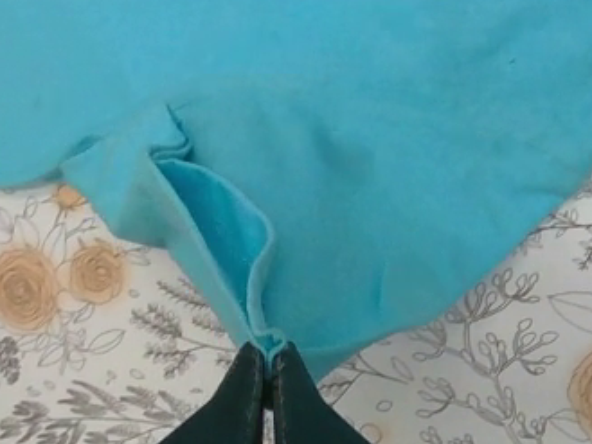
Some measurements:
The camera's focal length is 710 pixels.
Tell me the distance from the viewpoint to pixel <53, 385>. [millimeters] Answer in JSON. Answer: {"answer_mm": 325}
Distance of pixel <96, 430> from the lens? [millimeters] Answer in JSON. Answer: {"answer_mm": 320}
How far is pixel <211, 90> from where the picture was taken? [millimeters] Answer in JSON. Answer: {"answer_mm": 288}
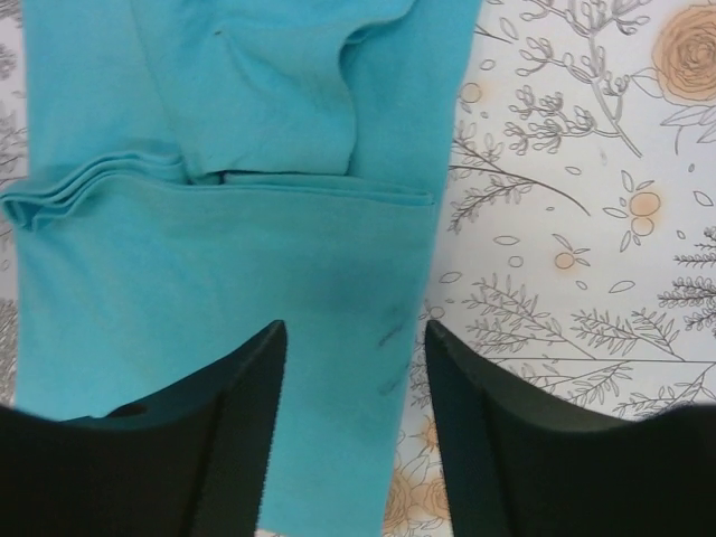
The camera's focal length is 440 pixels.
Tell me the distance from the viewpoint to pixel <616, 337>. [millimeters] Answer in JSON. Answer: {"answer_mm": 210}
Distance of pixel <168, 60> from the lens? [millimeters] Answer in JSON. Answer: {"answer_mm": 200}
How far is pixel <512, 198> from where the picture was taken? [millimeters] Answer in JSON. Answer: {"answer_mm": 205}
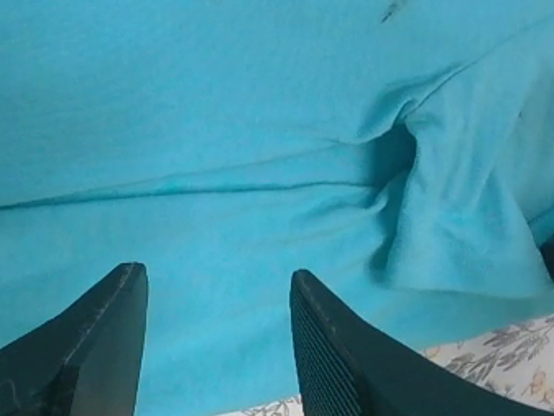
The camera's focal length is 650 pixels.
Tell me the distance from the viewpoint to pixel <337, 69>. [millimeters] Answer in JSON. Answer: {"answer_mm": 222}
Distance of pixel <520, 349> from the lens? [millimeters] Answer in JSON. Answer: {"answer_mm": 351}
How far is pixel <543, 311> from where the picture was taken? [millimeters] Answer in JSON. Answer: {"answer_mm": 348}
